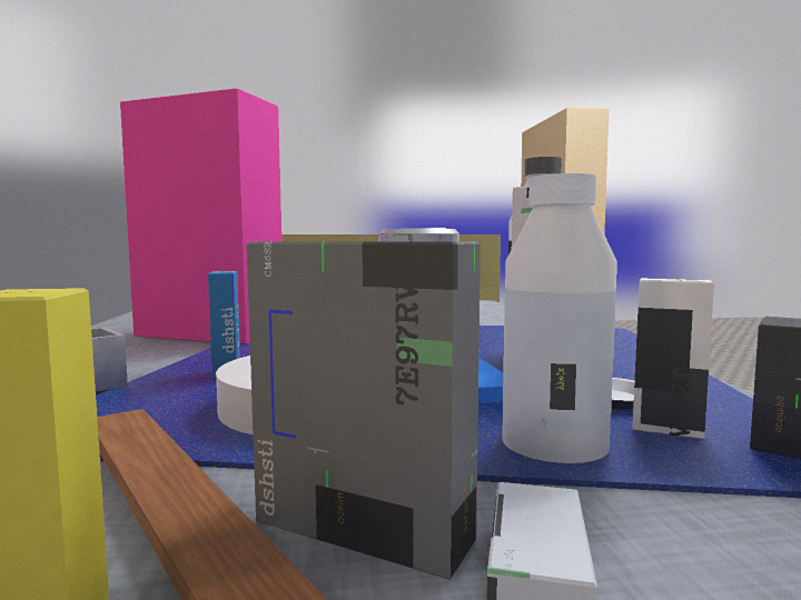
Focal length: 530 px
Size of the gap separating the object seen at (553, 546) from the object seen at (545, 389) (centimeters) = 5.8
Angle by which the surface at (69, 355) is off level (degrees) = 90
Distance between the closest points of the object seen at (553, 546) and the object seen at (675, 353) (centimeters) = 11.6
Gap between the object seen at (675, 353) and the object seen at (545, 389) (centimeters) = 2.3
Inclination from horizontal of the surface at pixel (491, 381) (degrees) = 1
